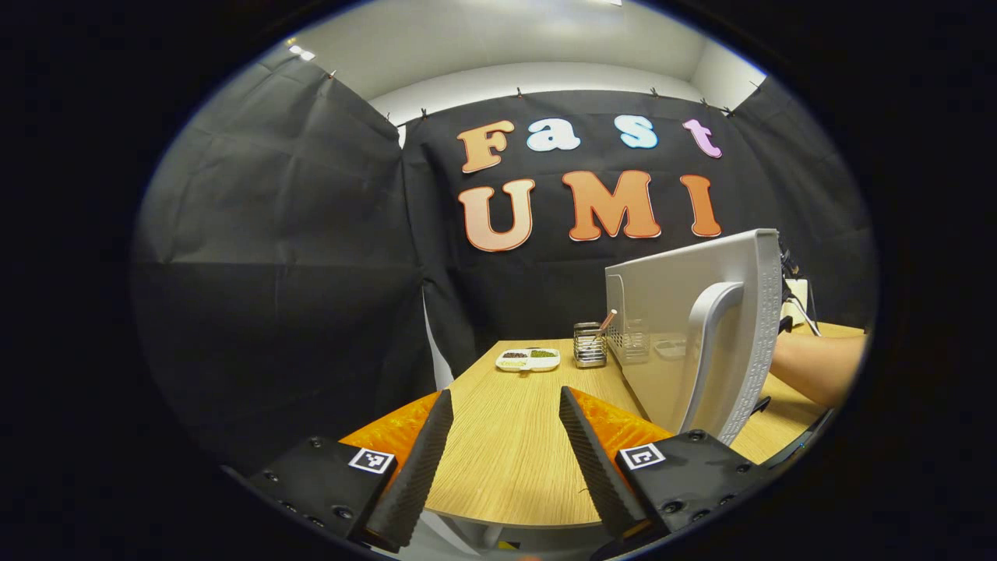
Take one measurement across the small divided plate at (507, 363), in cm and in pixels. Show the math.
Actual size ≈ 16.2 cm
Edges: (496, 359), (559, 359)
Size in the image = 559 − 496 = 63 px
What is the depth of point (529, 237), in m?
0.92
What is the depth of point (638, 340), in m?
0.34
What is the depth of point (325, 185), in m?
0.60
